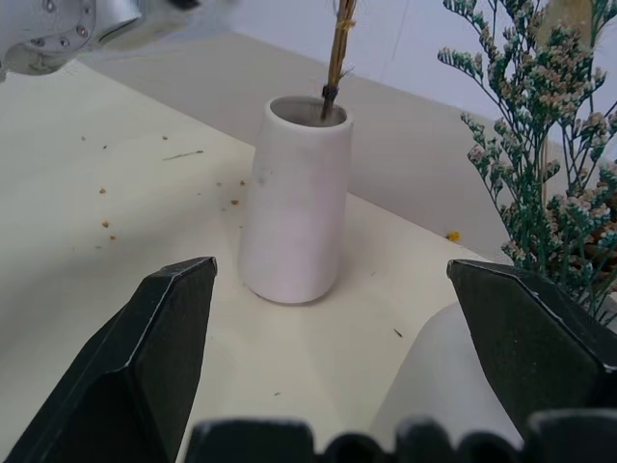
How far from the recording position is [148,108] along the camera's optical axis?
1.758 feet

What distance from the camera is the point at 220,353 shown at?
25.8cm

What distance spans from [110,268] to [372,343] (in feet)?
0.695

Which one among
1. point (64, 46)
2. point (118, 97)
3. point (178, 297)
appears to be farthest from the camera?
point (118, 97)

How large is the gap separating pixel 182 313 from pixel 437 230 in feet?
1.246

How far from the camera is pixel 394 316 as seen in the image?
30.7cm

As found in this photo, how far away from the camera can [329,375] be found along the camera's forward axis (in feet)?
0.845

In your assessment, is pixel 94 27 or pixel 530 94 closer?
pixel 530 94

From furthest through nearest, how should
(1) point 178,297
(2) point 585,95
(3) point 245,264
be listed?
1. (3) point 245,264
2. (2) point 585,95
3. (1) point 178,297

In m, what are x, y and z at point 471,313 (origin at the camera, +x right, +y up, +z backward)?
(0.041, -0.020, -0.092)

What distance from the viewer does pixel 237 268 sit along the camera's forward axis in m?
0.320

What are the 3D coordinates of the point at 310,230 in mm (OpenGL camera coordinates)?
(5, 0, -262)

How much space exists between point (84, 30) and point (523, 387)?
248mm

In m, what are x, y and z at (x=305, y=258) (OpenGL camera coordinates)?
(0.001, -0.020, -0.274)

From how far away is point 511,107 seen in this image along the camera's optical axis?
12.4cm

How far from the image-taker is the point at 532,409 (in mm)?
70

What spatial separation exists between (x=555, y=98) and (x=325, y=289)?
22.4 centimetres

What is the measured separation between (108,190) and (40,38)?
199mm

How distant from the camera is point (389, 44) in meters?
0.700

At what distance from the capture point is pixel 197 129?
506 millimetres

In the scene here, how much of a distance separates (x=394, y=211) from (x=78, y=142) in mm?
373

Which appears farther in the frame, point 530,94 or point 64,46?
point 64,46

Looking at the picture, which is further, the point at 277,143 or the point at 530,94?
the point at 277,143
